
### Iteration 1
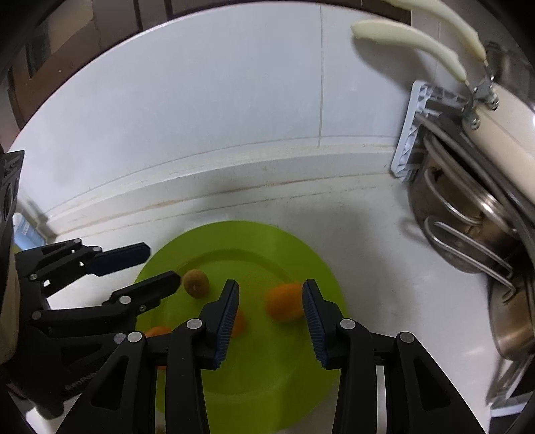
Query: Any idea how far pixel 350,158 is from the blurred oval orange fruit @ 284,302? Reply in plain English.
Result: My estimate is 225 mm.
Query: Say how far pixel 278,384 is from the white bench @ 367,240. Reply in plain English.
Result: Close to 183 mm.
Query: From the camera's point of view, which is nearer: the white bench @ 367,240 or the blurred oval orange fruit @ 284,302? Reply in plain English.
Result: The blurred oval orange fruit sits closer.
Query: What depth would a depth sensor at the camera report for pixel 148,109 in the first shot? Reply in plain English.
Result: That's 186 mm.

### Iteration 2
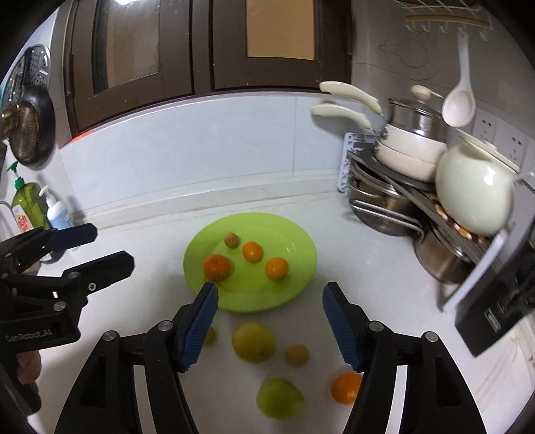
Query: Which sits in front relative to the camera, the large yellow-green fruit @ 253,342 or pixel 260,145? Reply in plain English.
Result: It looks like the large yellow-green fruit @ 253,342 is nearer.
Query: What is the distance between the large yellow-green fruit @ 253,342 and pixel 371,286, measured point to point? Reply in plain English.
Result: Somewhere around 215 mm.
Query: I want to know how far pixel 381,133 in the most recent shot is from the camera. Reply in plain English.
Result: Looks like 354 mm.
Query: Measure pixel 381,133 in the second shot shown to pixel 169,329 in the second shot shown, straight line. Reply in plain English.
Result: Somewhere around 464 mm.

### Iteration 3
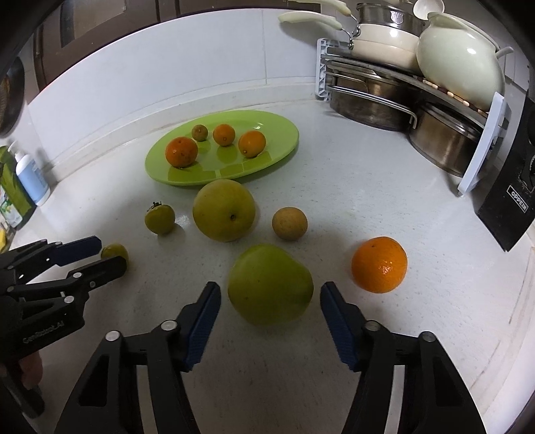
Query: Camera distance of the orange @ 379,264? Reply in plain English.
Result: The depth is 117 mm.
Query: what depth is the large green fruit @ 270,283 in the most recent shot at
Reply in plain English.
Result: That's 100 mm.
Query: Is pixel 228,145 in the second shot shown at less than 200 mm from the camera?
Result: no
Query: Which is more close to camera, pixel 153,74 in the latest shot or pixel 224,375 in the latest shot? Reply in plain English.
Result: Pixel 224,375 in the latest shot.
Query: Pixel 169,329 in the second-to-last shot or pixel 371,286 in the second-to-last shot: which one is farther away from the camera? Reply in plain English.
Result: pixel 371,286 in the second-to-last shot
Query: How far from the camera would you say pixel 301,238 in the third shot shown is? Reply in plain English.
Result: The camera is 172 mm from pixel 301,238 in the third shot shown.
